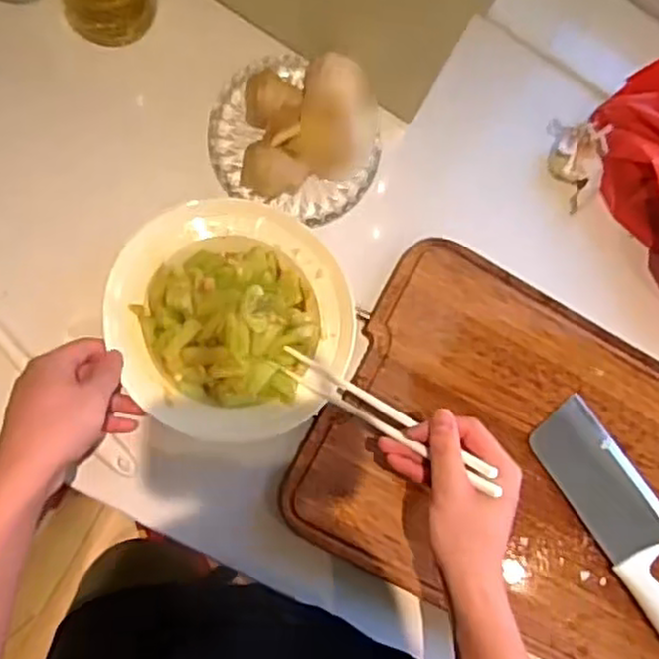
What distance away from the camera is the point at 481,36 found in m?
0.746

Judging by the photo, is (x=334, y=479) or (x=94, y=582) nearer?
(x=334, y=479)

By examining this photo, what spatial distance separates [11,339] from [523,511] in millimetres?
464

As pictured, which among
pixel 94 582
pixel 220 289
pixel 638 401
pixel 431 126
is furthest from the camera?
pixel 94 582

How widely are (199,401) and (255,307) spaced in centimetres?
9.1

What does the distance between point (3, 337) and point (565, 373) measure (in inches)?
19.20

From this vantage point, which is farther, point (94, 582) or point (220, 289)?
point (94, 582)

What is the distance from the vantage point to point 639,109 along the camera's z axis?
2.203ft

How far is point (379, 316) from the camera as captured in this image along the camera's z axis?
657mm

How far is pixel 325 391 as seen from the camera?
61.4 cm

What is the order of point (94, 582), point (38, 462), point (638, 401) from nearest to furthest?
point (38, 462)
point (638, 401)
point (94, 582)

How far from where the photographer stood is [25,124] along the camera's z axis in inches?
30.61

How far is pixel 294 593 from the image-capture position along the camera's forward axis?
2.033 feet

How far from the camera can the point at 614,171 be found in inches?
27.17

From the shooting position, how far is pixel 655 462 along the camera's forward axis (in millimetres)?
651

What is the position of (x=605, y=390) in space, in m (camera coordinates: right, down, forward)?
(0.255, 0.056, 0.660)

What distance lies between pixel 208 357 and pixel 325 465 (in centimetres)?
13.6

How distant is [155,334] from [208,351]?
2.04 inches

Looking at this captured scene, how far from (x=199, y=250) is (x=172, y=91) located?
281mm

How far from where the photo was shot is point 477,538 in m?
0.492

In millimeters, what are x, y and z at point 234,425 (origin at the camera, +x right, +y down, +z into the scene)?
(-80, 82, 612)

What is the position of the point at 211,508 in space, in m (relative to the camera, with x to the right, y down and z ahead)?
(-0.102, 0.155, 0.623)
